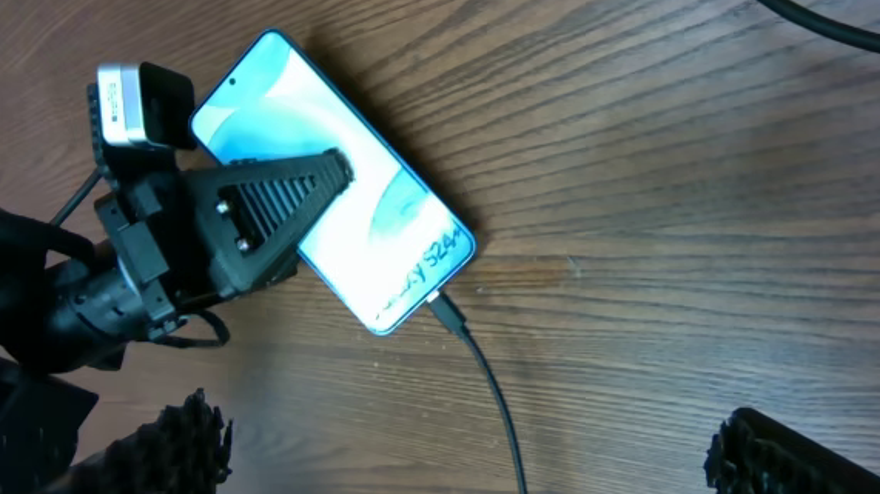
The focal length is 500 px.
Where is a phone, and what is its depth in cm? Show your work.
Location: (389, 243)
Endpoints: (228, 74), (431, 293)
Size in the image = sqrt((431 - 228)^2 + (293 - 74)^2) = 299 px
True size: about 15.8 cm
Depth = focal length * true size / size in the image = 500 * 15.8 / 299 = 26.4 cm
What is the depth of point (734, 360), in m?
0.229
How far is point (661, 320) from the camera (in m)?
0.240
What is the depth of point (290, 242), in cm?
25.4
